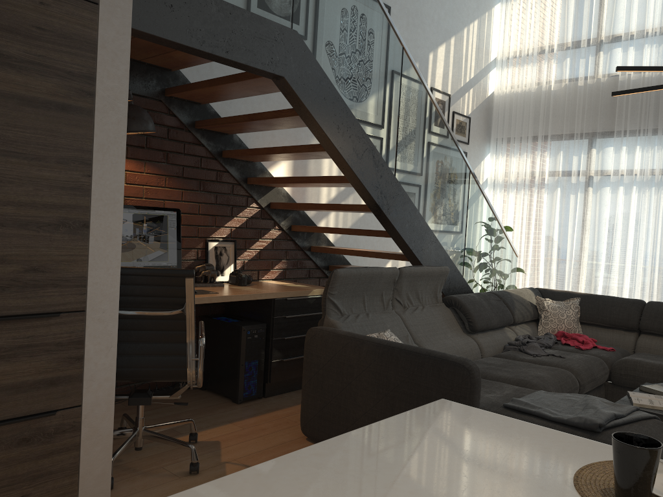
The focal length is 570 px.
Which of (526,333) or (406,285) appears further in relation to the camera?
(526,333)

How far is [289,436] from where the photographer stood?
3314mm

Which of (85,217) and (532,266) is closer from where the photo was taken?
(85,217)

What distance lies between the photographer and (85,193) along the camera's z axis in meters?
2.15

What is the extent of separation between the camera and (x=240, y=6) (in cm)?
287

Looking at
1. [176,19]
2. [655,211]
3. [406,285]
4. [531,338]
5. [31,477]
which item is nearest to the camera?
[31,477]

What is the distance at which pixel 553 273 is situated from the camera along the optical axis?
688 cm

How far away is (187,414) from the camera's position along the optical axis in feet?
11.8

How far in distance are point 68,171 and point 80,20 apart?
0.55 metres

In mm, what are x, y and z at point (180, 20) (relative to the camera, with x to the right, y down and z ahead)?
(-676, -1025, 2578)

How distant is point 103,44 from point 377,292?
2.14 meters

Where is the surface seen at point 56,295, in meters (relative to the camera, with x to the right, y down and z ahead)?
(-1.01, 0.17, 2.10)

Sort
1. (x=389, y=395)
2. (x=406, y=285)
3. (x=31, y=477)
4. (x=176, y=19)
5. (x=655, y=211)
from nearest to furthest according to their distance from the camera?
(x=31, y=477), (x=176, y=19), (x=389, y=395), (x=406, y=285), (x=655, y=211)

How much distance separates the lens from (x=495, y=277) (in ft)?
17.1

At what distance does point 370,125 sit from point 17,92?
2.21 metres

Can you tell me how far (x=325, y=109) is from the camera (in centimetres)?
333

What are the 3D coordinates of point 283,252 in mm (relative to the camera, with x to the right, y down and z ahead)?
(-404, 30, 4815)

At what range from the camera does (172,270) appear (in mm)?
2585

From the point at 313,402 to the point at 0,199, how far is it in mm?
1912

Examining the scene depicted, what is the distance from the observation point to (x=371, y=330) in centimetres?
343

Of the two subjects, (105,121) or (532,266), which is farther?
(532,266)

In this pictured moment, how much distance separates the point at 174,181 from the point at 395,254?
1.73 meters

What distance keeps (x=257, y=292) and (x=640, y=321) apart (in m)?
3.12
